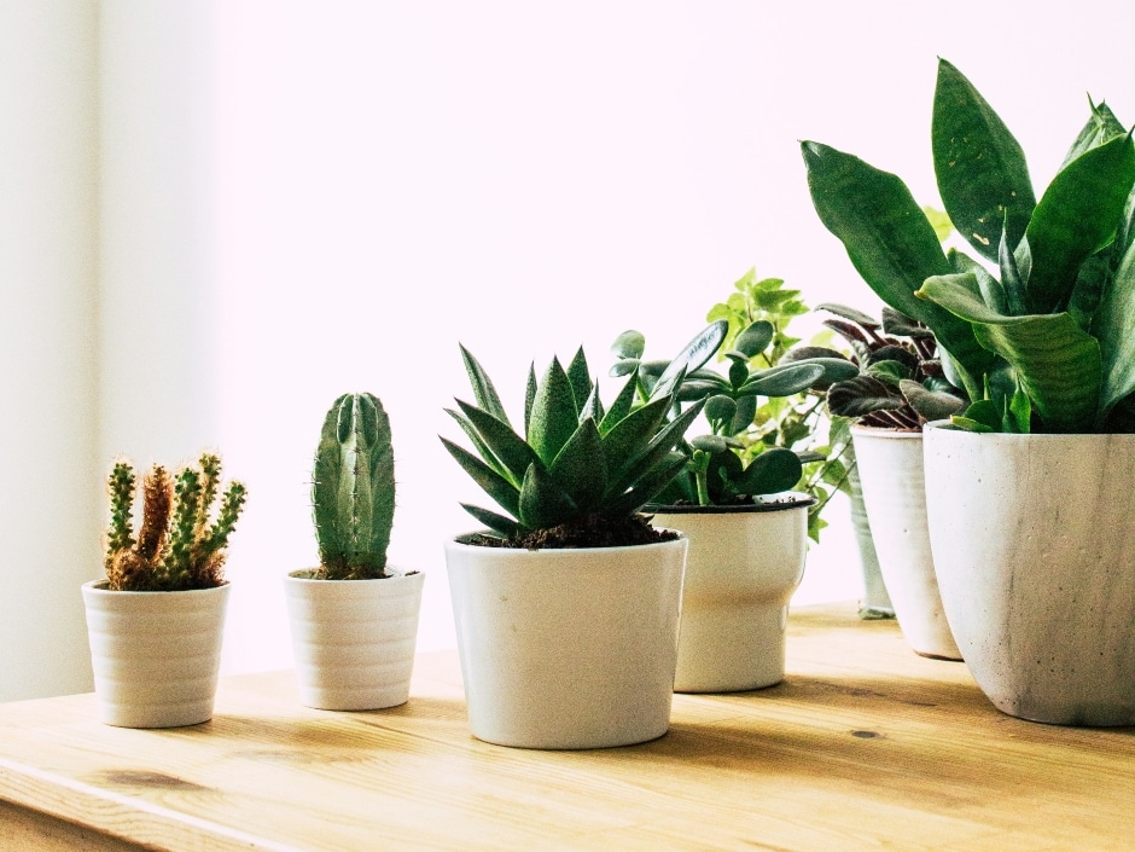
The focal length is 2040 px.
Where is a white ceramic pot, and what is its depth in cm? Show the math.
Location: (566, 641)
Endpoints: (458, 638), (675, 645)
Span in the image = sqrt((675 - 458)^2 + (645 - 638)^2) = 217 px
Actual span ≈ 11.4 cm
Distance from the camera = focal length * actual span / span in the image = 2040 * 11.4 / 217 = 107.2 cm
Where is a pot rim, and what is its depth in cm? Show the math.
Location: (559, 551)
Endpoints: (446, 544), (687, 537)
Span in the image = sqrt((687 - 446)^2 + (544 - 537)^2) = 241 px
Actual span ≈ 13.2 cm
Distance from the camera = focal length * actual span / span in the image = 2040 * 13.2 / 241 = 111.7 cm
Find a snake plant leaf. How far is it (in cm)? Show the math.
Location: (889, 245)
Endpoints: (809, 142), (978, 395)
Span in the image = sqrt((978 - 809)^2 + (395 - 142)^2) = 304 px
Actual span ≈ 16.9 cm
Distance from the camera = focal length * actual span / span in the image = 2040 * 16.9 / 304 = 113.4 cm
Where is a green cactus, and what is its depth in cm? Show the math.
Location: (353, 490)
Endpoints: (350, 579), (358, 395)
Span in the image = sqrt((358 - 350)^2 + (579 - 395)^2) = 184 px
Actual span ≈ 10.7 cm
Distance from the camera = focal length * actual span / span in the image = 2040 * 10.7 / 184 = 118.6 cm
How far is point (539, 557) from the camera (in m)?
1.059
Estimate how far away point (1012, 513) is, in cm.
109.8
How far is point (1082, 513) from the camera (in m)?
1.082
